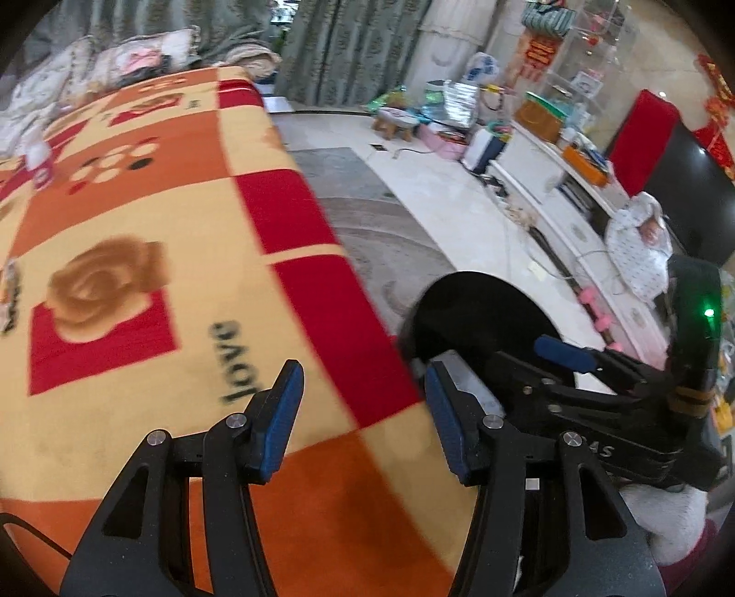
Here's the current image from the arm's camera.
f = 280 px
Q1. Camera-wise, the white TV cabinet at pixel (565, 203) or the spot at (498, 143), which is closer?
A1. the white TV cabinet at pixel (565, 203)

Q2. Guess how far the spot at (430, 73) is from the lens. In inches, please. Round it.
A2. 63 inches

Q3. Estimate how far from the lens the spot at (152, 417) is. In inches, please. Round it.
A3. 5 inches

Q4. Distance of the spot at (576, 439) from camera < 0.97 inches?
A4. nope

